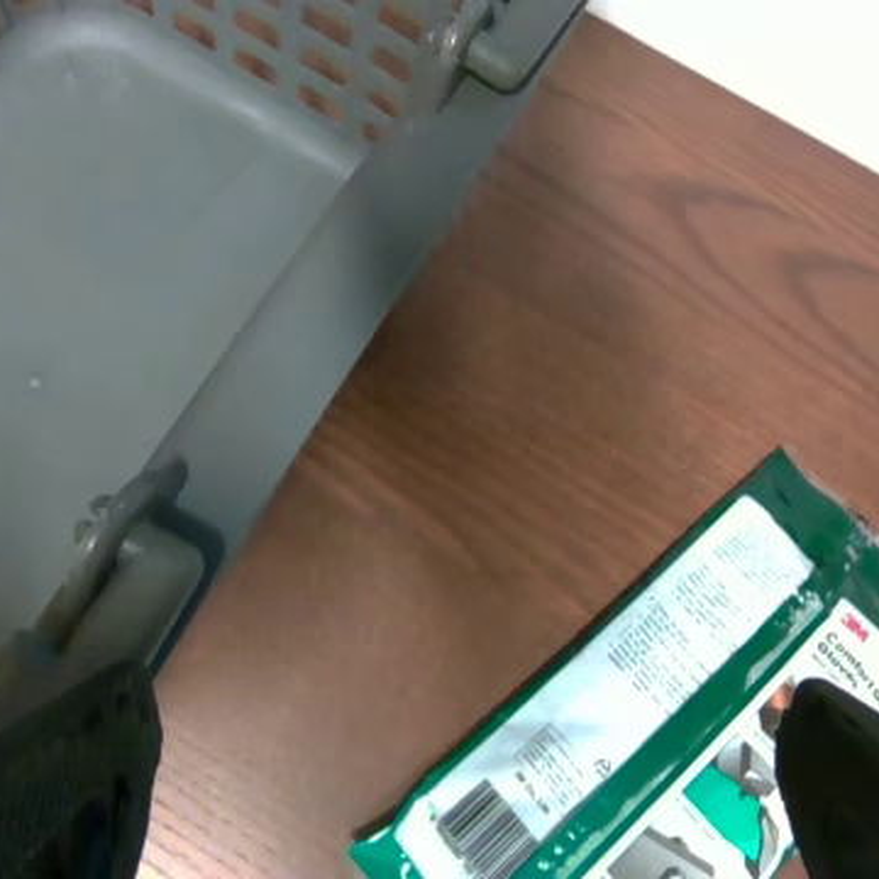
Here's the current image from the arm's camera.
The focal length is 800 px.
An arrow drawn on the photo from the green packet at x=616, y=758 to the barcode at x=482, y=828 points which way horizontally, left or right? left
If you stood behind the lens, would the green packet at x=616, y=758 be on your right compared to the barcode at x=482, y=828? yes
